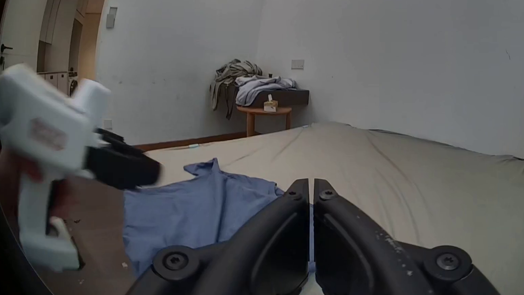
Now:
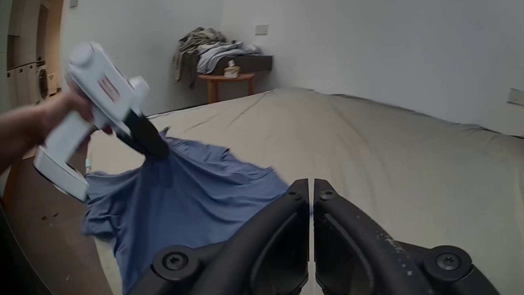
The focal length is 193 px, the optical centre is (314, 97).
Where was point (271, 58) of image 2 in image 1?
[307, 92]
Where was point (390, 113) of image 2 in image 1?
[426, 147]
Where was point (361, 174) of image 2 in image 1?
[405, 211]
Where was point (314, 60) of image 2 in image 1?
[350, 95]
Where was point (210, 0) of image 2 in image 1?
[245, 33]
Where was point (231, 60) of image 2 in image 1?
[269, 94]
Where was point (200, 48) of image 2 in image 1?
[238, 81]
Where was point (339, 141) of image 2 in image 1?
[381, 179]
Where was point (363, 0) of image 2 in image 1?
[397, 35]
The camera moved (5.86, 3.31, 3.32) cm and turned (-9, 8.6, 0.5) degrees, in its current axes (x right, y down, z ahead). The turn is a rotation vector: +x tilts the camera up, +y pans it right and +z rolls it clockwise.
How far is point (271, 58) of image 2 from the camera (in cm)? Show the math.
Match in image 1: (307, 92)
Lens distortion: small
With the camera's turn undone = (307, 92) rotated by (9, -8.6, -0.5) degrees = (277, 61)
Parallax in x = 277 - 271 = 6 px, too small to triangulate
Estimated depth ≈ 175.5 cm
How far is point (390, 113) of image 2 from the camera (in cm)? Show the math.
Match in image 1: (426, 147)
Lens distortion: too large to triangulate
Estimated depth ≈ 113.0 cm
